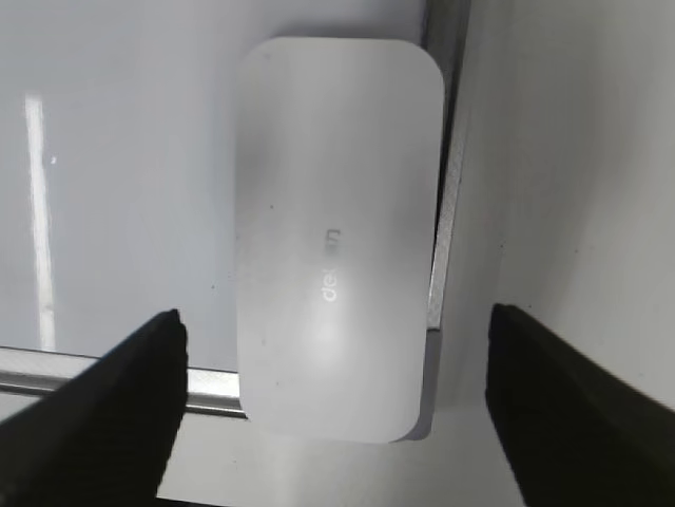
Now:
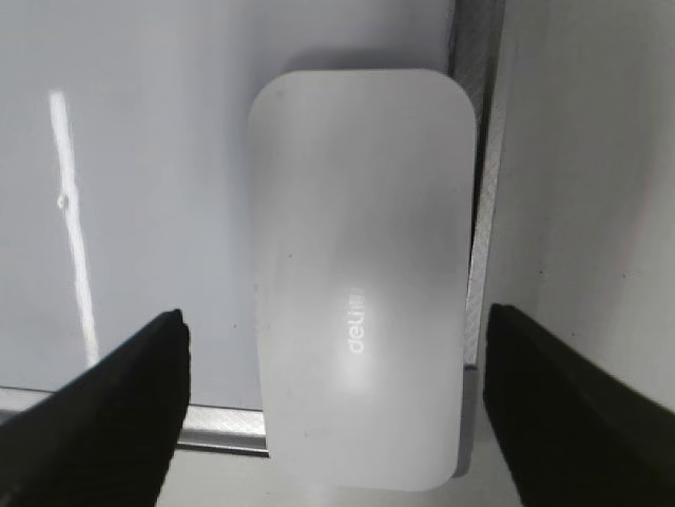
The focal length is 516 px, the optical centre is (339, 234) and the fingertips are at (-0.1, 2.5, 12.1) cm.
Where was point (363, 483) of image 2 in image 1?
[330, 435]
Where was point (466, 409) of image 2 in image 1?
[429, 370]
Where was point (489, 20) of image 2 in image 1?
[458, 6]
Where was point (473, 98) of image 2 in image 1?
[443, 74]
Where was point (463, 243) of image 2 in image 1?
[430, 211]
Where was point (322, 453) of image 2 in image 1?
[293, 403]
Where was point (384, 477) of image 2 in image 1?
[350, 430]
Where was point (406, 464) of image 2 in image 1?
[371, 416]
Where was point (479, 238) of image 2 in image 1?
[445, 206]
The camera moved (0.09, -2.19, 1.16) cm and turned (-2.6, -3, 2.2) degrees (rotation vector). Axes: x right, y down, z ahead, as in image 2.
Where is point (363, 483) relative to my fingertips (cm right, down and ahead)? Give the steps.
Same point in image 1: (330, 435)
Lens distortion: small
Corrected for the turn = (330, 435) rotated by (2.6, 3, -2.2) degrees = (364, 408)
Shift in y = 408 - 483 = -75 px
Pixels from centre = 408 - 234 = 174 px
Depth = (focal length · move down - pixels from centre · move ahead) / shift = (516 · (-2.19) - 174 · 1.16) / (-75) = (-1130.04 - 201.84) / (-75) = -1331.88 / (-75) = 17.8 cm
Right of the camera = (x - centre x) · depth / focal length = (363 - 339) · 17.8 / 516 = 0.8 cm
Down from the camera = (y - centre y) · depth / focal length = (483 - 234) · 17.8 / 516 = 8.6 cm
Offset = (right, down, depth) - fingertips = (0.8, 8.6, 17.8) - (-0.1, 2.5, 12.1) = (0.9, 6.1, 5.7) cm
Between the fingers? no
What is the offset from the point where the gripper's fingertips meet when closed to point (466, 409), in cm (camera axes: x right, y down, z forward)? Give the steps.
Same point in image 1: (429, 370)
Lens distortion: small
Corrected for the turn = (429, 370) rotated by (2.6, 3, -2.2) degrees = (461, 343)
Shift in y = 343 - 409 = -66 px
Pixels from centre = 343 - 234 = 109 px
Depth = (focal length · move down - pixels from centre · move ahead) / shift = (516 · (-2.19) - 109 · 1.16) / (-66) = (-1130.04 - 126.44) / (-66) = -1256.48 / (-66) = 19.0 cm
Right of the camera = (x - centre x) · depth / focal length = (466 - 339) · 19.0 / 516 = 4.7 cm
Down from the camera = (y - centre y) · depth / focal length = (409 - 234) · 19.0 / 516 = 6.4 cm
Offset = (right, down, depth) - fingertips = (4.7, 6.4, 19.0) - (-0.1, 2.5, 12.1) = (4.8, 3.9, 6.9) cm
Between the fingers? no
